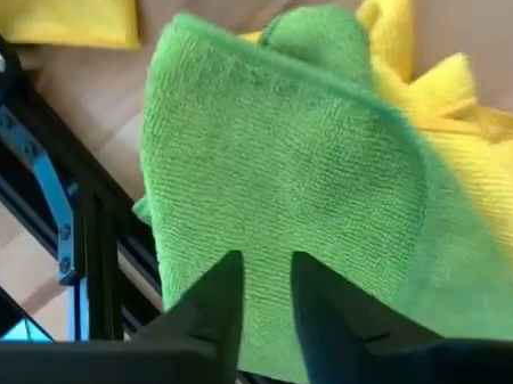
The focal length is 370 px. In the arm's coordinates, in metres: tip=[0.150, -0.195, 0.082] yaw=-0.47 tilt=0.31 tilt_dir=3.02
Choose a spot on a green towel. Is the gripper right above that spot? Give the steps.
Green towel: at (303, 169)
Where the gripper would land: (289, 222)
Offset right in the image: about 0.004 m
Offset up in the image: about 0.020 m
Image right, in the arm's axes = (cos(yaw), sin(yaw)) = (cos(-0.47), sin(-0.47)) = (0.892, -0.453)
Image up, in the arm's axes = (-sin(yaw), cos(yaw)) = (0.453, 0.892)
Move = offset right * image right + offset up * image up = 0.004 * (0.892, -0.453) + 0.020 * (0.453, 0.892) = (0.013, 0.016) m
Goal = tip + move = (0.150, -0.195) + (0.013, 0.016) = (0.163, -0.179) m
Length of the move = sqrt(0.013^2 + 0.016^2) = 0.021 m
Lined up (within 0.02 m)? 0.021 >= 0.02, so no
